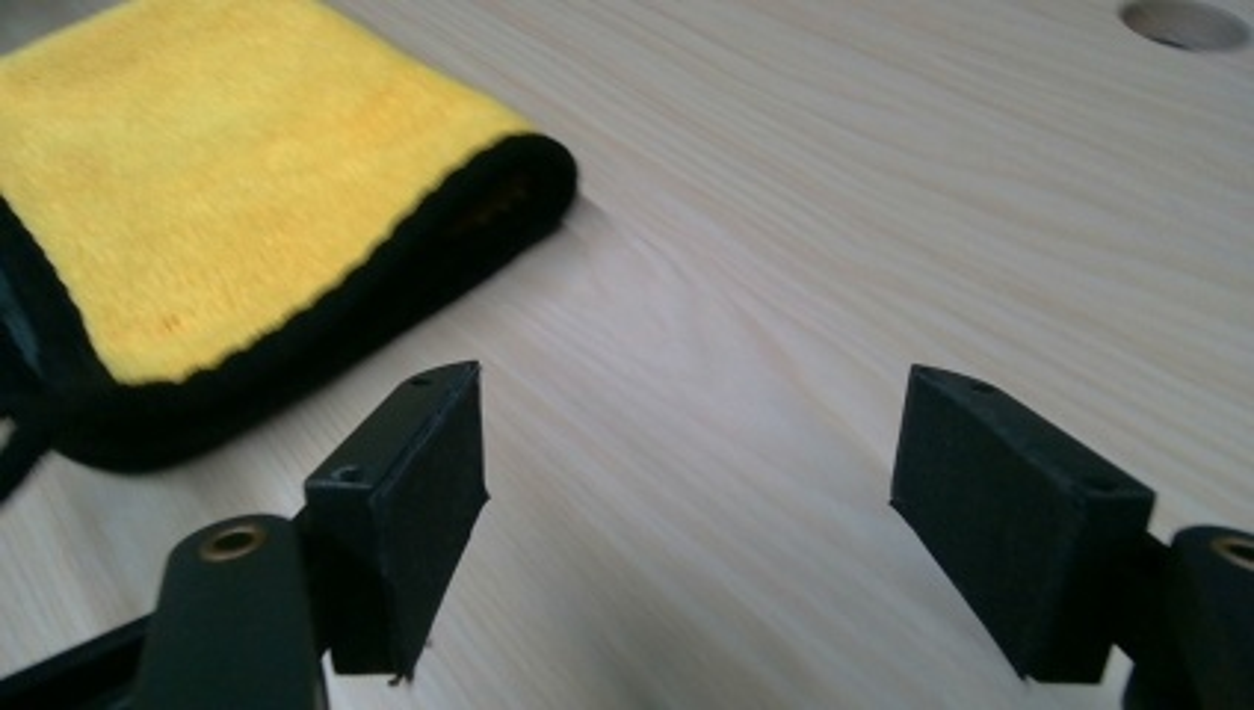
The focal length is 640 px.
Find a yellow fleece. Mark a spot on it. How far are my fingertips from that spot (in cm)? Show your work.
Where the fingertips would meet: pixel (676, 404), depth ≈ 11.2 cm
Yellow fleece: pixel (229, 137), depth ≈ 21.4 cm
Ahead = object depth − fingertip depth = 21.4 − 11.2 = 10.2 cm
Right of the fingertips ≈ -14.2 cm
Down from the fingertips ≈ -8.2 cm
Straight-line distance = √(ahead² + right² + down²) = √(10.2² + (-14.2)² + (-8.2)²) = 19.3 cm
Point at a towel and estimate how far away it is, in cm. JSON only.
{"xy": [267, 187], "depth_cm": 19.6}
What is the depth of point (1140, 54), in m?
0.256
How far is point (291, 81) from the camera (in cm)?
23.4
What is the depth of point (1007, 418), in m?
0.081
